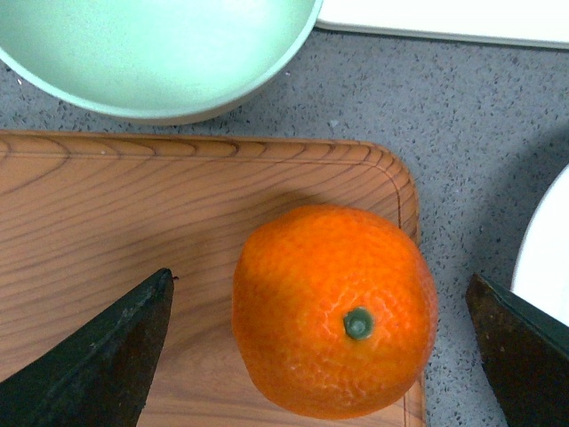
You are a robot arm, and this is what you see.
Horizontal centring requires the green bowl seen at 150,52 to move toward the right.
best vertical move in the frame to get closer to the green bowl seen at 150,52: up
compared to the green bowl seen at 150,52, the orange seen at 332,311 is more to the right in this shot.
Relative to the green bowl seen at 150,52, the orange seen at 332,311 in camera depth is closer.
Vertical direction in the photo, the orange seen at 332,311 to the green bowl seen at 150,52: up.
